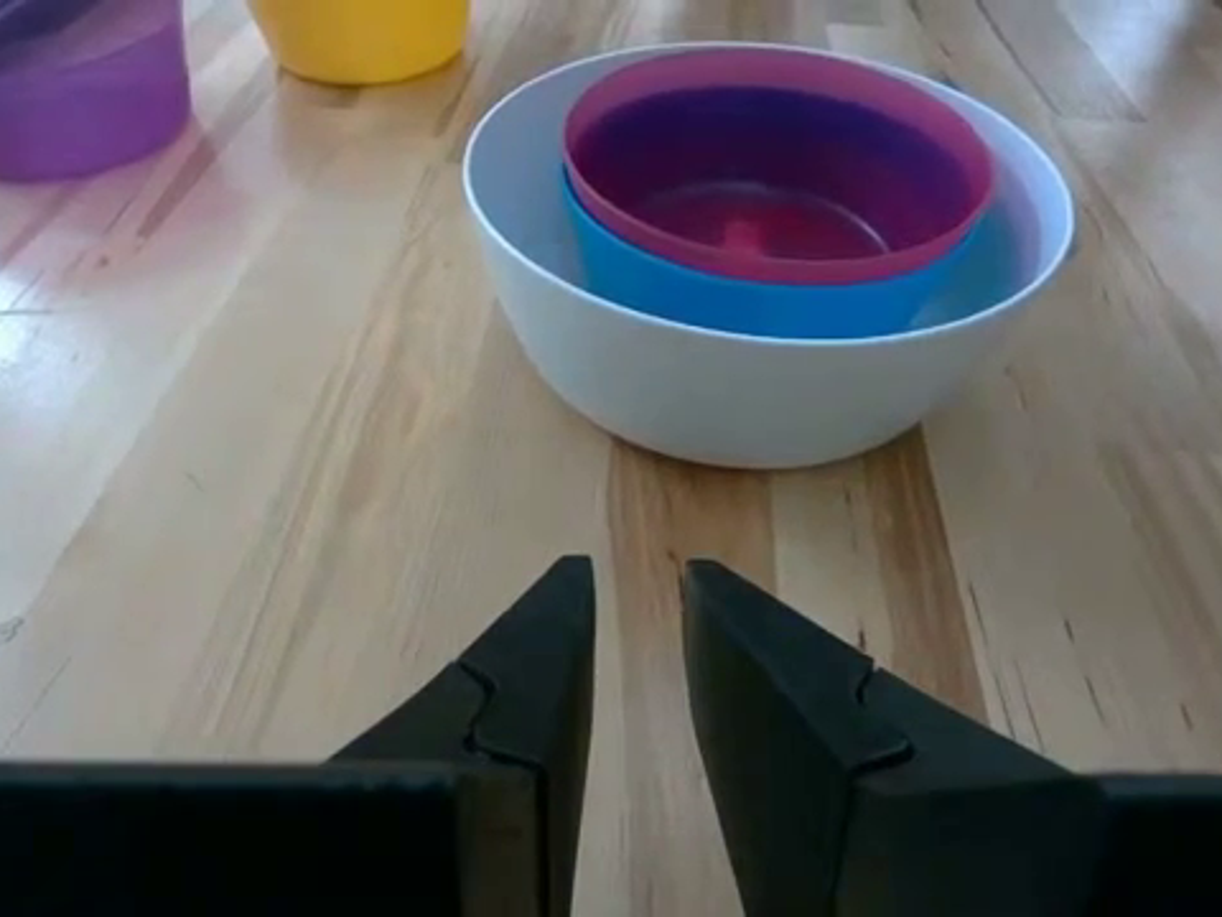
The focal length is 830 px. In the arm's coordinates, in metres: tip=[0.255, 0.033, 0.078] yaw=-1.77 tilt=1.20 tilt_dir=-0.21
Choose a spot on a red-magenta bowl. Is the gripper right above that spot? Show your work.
Red-magenta bowl: pixel (777, 174)
Spot straight below the gripper: (622, 854)
Error right in the picture ~ 0.062 m
Error up in the picture ~ 0.209 m
Picture right, in the arm's axes = (cos(yaw), sin(yaw)) = (cos(-1.77), sin(-1.77)) = (-0.198, -0.980)
Picture up, in the arm's axes = (-sin(yaw), cos(yaw)) = (0.980, -0.198)
Move = error right * picture right + error up * picture up = 0.062 * (-0.198, -0.980) + 0.209 * (0.980, -0.198) = (0.193, -0.102) m
New position = tip + move = (0.255, 0.033) + (0.193, -0.102) = (0.448, -0.069) m
Distance to move = sqrt(0.193**2 + (-0.102)**2) = 0.218 m
Lined up (within 0.02 m)? 0.218 >= 0.02, so no
